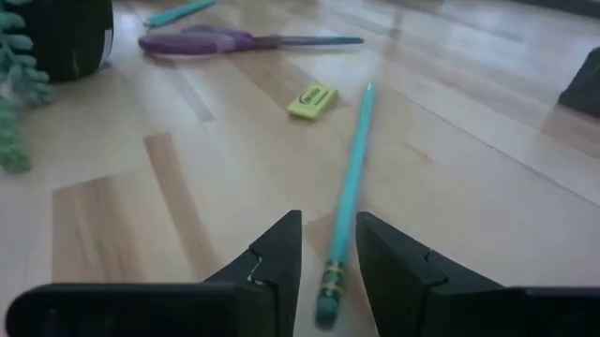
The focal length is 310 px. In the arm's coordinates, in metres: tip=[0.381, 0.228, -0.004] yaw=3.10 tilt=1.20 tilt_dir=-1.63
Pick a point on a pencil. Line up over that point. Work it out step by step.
Pencil: pixel (348, 202)
Spot straight below the gripper: (325, 249)
Error right in the image ≈ 0.012 m
Error up in the image ≈ 0.026 m
Image right, in the arm's axes = (cos(yaw), sin(yaw)) = (cos(3.10), sin(3.10)) = (-0.999, 0.042)
Image up, in the arm's axes = (-sin(yaw), cos(yaw)) = (-0.042, -0.999)
Move = error right × image right + error up × image up = 0.012 × (-0.999, 0.042) + 0.026 × (-0.042, -0.999) = (-0.013, -0.025) m
Target = tip + move = (0.381, 0.228) + (-0.013, -0.025) = (0.368, 0.203) m
Distance to move = √((-0.013)² + (-0.025)²) = 0.028 m
Lined up already (within 0.02 m)? 0.028 ≥ 0.02, so no
